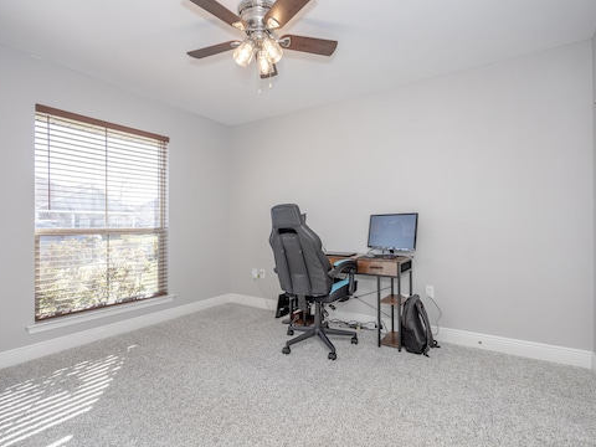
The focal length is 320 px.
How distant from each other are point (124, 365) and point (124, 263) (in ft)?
3.79

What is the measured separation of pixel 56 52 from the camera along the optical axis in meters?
2.59

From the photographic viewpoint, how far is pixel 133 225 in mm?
3352

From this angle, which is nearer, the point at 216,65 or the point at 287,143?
the point at 216,65

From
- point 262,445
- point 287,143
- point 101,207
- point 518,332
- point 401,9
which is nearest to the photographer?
point 262,445

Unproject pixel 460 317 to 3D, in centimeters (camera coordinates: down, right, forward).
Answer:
(84, 145, 281)

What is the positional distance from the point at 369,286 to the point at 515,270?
1.29 m

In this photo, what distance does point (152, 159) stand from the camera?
3553 millimetres

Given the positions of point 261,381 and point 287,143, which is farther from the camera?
point 287,143

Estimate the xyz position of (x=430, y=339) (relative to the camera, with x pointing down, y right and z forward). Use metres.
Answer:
(0.98, 1.11, 2.63)

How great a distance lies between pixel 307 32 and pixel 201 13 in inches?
28.6

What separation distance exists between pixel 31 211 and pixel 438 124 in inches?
140

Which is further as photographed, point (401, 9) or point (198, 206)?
point (198, 206)

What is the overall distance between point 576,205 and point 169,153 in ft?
12.6

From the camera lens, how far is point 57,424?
67.0 inches

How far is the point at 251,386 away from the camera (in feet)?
6.84

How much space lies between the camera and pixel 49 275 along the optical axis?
270cm

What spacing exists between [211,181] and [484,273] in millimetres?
3255

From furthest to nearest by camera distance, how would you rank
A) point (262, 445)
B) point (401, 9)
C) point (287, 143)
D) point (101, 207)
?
point (287, 143), point (101, 207), point (401, 9), point (262, 445)

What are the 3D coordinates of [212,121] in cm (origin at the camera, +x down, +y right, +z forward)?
(-133, -111, 422)

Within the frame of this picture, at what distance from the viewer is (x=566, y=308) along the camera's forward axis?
239 centimetres

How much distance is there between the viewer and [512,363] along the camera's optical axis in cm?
240

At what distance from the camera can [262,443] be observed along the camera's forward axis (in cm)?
153
